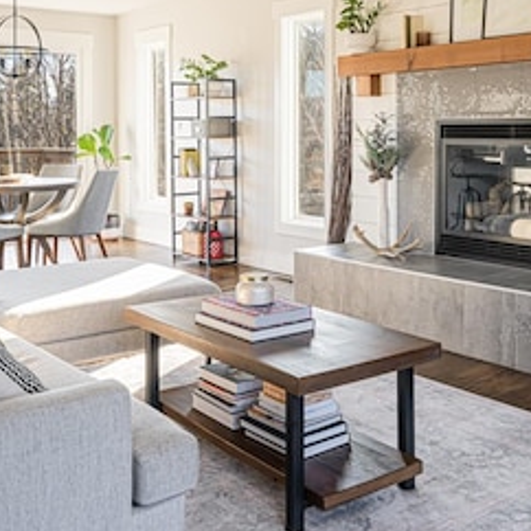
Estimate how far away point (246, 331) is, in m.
2.625
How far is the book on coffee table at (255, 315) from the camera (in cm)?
265.6
